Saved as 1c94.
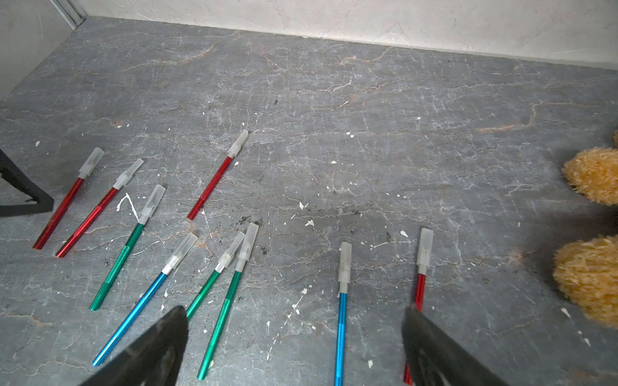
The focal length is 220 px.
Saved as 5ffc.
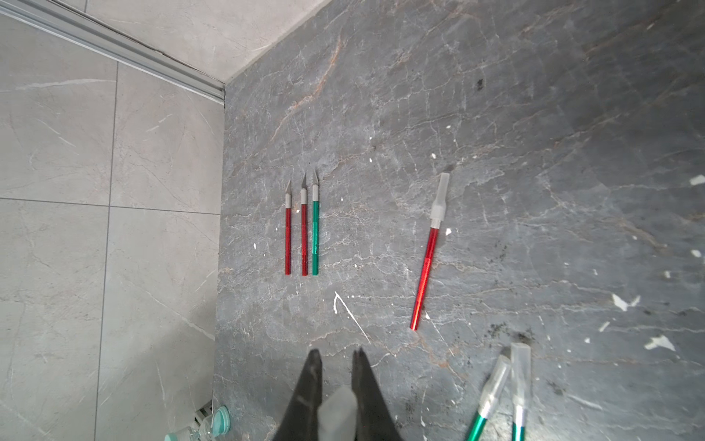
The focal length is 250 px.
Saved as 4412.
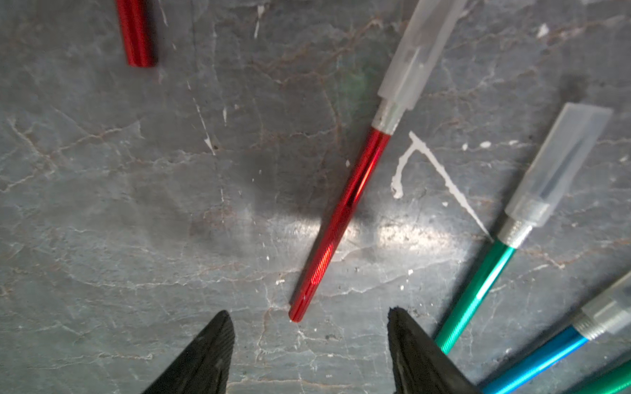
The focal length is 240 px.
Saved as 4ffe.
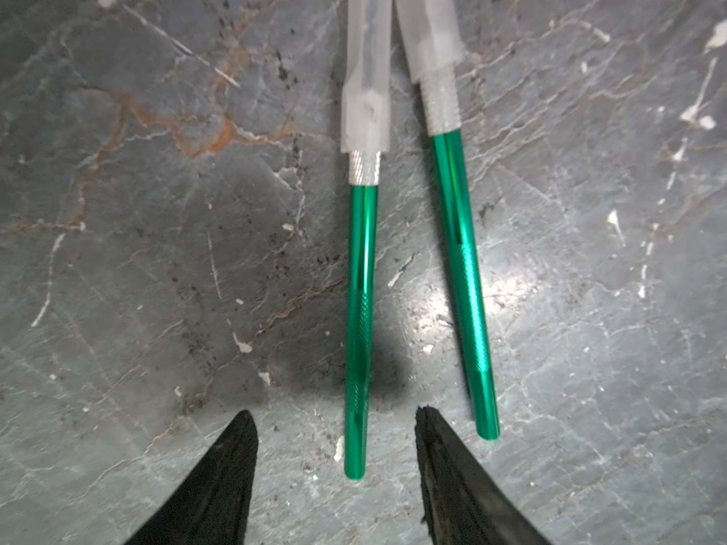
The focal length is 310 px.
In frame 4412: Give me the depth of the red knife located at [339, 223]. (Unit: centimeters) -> 10
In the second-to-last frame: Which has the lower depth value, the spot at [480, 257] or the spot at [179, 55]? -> spot at [179, 55]
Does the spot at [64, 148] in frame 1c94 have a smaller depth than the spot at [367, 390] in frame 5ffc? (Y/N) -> N
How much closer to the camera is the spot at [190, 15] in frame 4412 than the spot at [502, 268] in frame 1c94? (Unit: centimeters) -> 16
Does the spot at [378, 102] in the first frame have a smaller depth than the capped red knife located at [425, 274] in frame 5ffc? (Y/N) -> N
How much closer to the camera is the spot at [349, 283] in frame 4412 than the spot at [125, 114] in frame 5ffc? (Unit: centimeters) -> 37
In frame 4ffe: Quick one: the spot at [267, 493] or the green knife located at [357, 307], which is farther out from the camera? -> spot at [267, 493]
